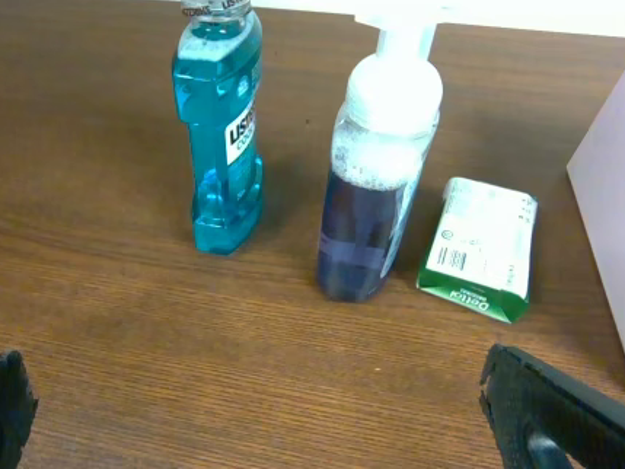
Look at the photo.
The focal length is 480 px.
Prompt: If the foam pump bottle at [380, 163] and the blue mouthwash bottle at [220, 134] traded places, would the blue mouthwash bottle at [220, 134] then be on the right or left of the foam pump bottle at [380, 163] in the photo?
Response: right

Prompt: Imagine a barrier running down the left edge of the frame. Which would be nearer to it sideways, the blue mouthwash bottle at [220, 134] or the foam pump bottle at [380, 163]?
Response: the blue mouthwash bottle

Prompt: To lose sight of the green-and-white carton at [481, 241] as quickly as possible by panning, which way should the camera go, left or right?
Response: left

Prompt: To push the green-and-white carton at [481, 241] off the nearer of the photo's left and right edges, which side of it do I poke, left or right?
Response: left

